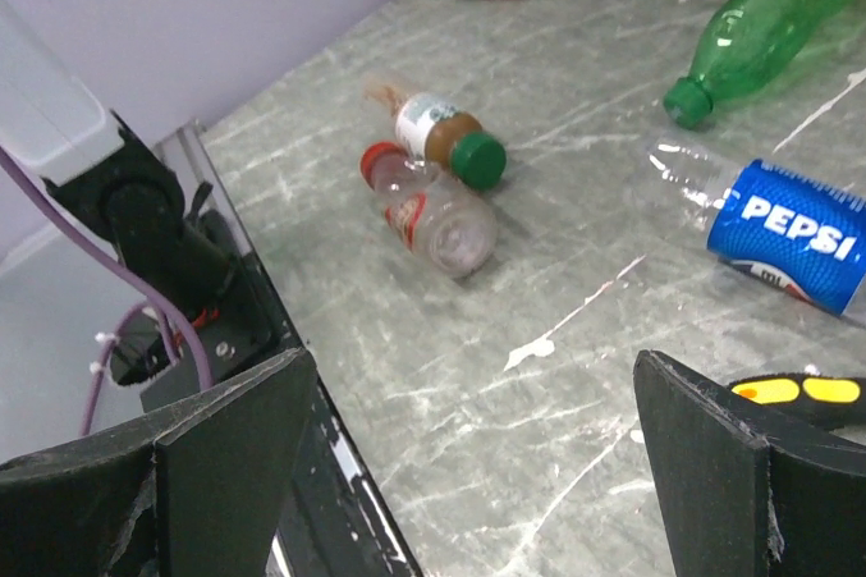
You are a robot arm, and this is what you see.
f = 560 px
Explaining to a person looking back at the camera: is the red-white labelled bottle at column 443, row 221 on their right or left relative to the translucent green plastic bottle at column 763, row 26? right
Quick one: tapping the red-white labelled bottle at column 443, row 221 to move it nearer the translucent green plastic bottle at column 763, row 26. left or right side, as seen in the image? left
